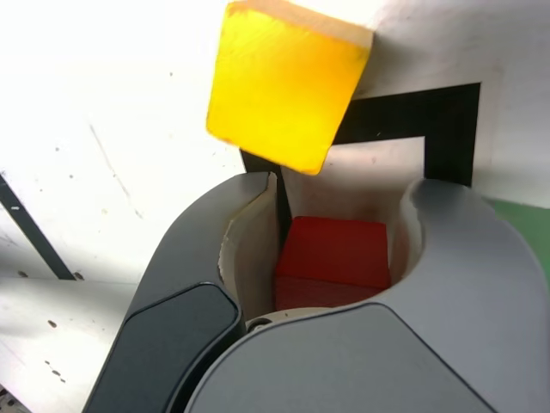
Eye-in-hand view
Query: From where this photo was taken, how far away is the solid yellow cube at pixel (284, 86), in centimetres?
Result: 9.4 centimetres
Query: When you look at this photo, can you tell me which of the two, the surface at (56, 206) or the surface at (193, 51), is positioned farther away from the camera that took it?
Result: the surface at (56, 206)
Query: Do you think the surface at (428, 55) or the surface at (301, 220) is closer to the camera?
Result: the surface at (428, 55)
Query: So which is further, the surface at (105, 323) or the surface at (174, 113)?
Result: the surface at (105, 323)
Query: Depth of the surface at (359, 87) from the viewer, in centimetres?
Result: 12.8 centimetres
